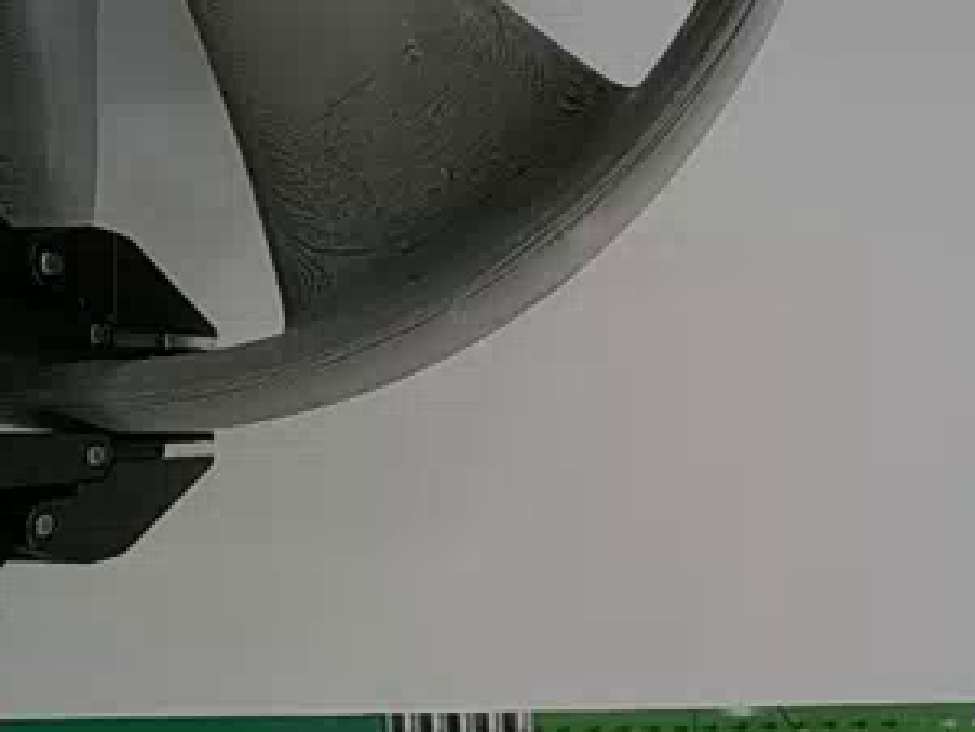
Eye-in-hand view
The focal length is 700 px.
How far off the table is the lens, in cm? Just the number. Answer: 27.7
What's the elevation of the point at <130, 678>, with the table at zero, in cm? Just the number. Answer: 0.0
